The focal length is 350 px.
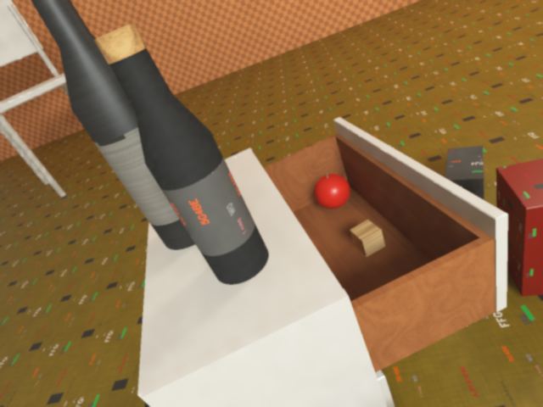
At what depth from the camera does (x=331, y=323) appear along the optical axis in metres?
0.294

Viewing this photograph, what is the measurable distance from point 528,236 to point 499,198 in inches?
3.54

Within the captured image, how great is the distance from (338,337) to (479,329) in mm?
341

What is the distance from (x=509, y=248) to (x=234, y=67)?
2.489 metres

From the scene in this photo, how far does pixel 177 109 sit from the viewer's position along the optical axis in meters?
0.268

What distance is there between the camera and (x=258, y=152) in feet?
4.349

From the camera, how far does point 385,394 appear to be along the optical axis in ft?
1.297

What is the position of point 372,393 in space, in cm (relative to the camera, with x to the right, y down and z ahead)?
(10.4, 19.5, 36.2)

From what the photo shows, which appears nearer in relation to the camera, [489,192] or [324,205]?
[324,205]

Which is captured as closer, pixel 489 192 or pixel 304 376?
pixel 304 376

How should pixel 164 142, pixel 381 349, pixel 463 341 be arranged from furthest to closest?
pixel 463 341 → pixel 381 349 → pixel 164 142

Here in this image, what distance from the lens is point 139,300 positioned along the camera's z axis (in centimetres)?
85.9

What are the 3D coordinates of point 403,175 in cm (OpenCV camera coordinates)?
(16.6, -3.6, 44.3)

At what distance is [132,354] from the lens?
72.4 cm

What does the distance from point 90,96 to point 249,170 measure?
0.831 ft

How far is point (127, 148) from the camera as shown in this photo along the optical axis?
351 mm

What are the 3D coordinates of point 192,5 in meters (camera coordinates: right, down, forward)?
(-0.552, -1.377, 2.454)

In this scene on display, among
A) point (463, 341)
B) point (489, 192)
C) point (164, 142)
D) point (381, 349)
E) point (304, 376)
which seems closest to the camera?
point (164, 142)

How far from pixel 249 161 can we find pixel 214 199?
27.4cm

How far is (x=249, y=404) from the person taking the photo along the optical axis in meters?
0.316

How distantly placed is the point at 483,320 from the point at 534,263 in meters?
0.112

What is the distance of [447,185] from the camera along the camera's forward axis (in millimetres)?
367
